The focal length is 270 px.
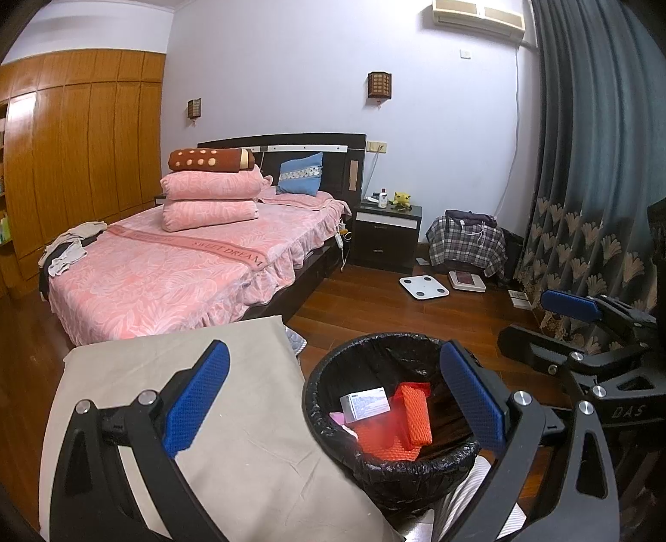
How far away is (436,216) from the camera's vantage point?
2064 millimetres

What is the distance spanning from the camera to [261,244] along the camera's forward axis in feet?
4.000

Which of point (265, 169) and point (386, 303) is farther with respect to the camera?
point (265, 169)

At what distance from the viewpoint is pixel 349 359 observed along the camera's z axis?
0.517m

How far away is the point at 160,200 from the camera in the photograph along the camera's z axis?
2.658 metres

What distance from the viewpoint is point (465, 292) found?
1757 mm

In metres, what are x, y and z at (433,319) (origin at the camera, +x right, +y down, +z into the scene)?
(0.589, 0.288, 1.468)

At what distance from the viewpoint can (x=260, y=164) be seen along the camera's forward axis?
236.4 cm

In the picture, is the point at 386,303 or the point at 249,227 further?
the point at 386,303

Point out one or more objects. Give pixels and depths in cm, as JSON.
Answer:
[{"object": "beige-clothed table", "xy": [230, 441], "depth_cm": 32.2}, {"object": "black liner", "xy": [334, 424], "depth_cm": 35.9}, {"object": "pink bed", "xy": [170, 273], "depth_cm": 89.8}, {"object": "small white box", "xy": [366, 405], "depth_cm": 46.9}]

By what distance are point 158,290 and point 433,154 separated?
2070 millimetres

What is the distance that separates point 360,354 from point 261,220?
1.223m

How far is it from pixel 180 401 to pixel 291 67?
274.1cm

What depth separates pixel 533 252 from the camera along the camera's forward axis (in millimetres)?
1526

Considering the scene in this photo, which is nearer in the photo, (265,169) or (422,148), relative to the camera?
(422,148)

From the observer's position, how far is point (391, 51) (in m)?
1.638

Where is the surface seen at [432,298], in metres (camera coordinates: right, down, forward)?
(0.661, 0.182, 1.677)

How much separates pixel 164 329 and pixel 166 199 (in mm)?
1070
